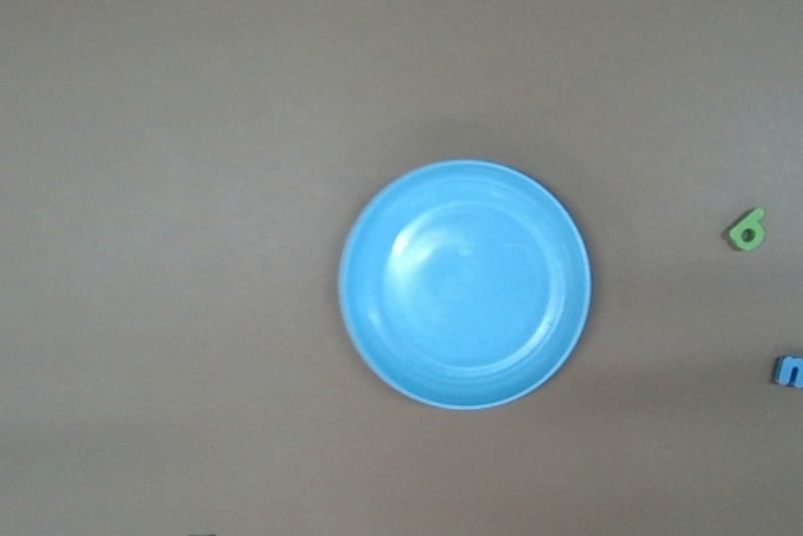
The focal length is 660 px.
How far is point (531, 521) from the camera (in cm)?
57.2
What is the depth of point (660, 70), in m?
0.52
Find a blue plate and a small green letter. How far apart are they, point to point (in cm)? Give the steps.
Blue plate: pixel (465, 271), depth ~ 54.1 cm
Small green letter: pixel (746, 235), depth ~ 53.5 cm
Difference across the image ~ 23.2 cm
Depth difference = 54.1 - 53.5 = 0.6 cm
Straight-line distance = sqrt(difference across the image**2 + depth difference**2) = sqrt(23.2**2 + 0.6**2) = 23.2 cm
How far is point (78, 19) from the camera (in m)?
0.53
